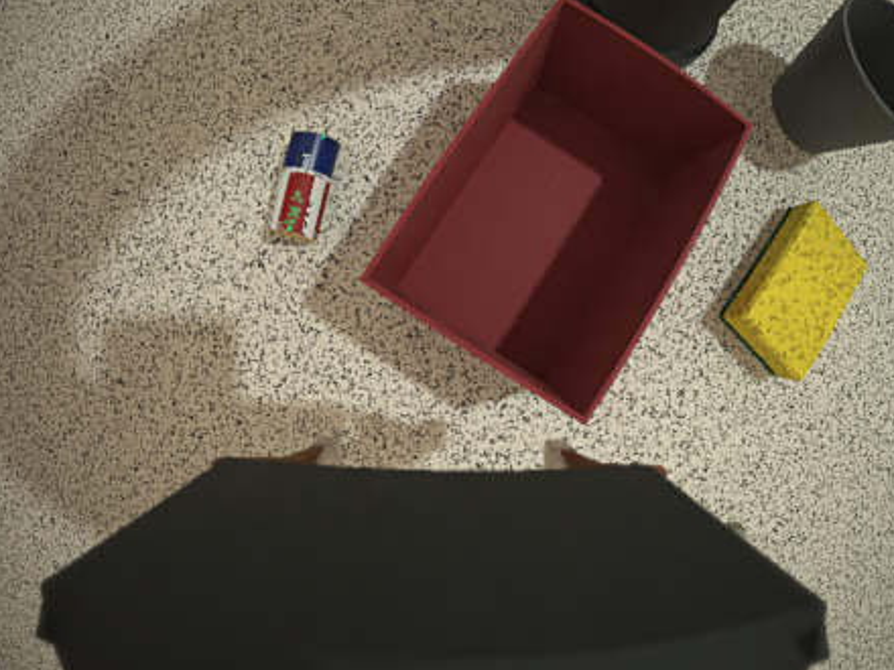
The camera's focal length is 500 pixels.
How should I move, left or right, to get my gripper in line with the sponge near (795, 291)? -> right
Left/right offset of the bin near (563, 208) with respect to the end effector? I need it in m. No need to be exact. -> 0.06 right
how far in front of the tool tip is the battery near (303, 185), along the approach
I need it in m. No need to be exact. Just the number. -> 0.06
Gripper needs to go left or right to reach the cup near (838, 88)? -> right
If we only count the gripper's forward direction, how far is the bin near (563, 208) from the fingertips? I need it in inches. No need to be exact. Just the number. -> 3
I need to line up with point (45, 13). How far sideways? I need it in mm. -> 317 left
